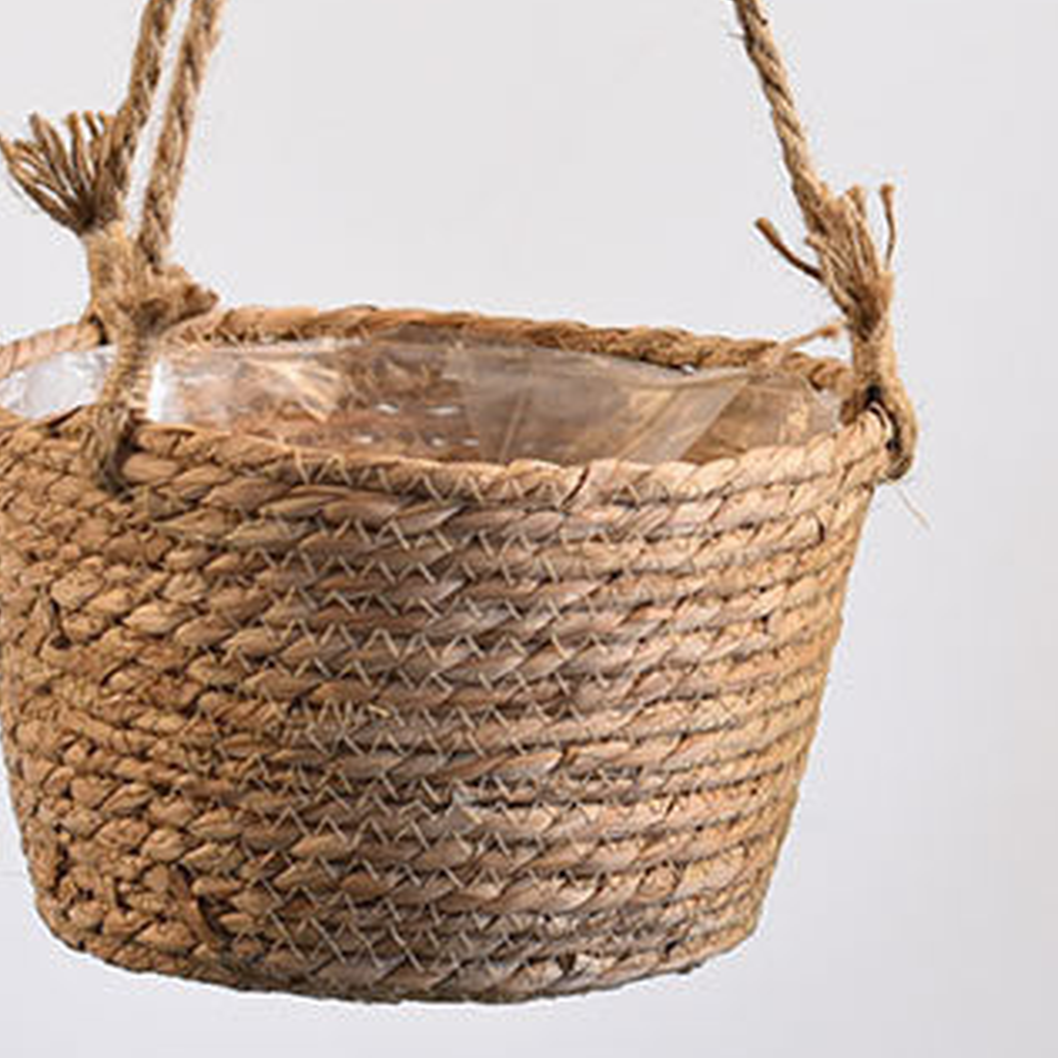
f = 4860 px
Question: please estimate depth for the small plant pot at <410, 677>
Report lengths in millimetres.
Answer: 1187

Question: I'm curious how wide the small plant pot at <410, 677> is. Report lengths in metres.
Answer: 0.202

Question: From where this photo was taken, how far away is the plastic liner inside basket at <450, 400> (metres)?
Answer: 1.398

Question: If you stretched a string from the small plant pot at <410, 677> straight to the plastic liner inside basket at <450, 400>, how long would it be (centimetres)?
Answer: 22.1

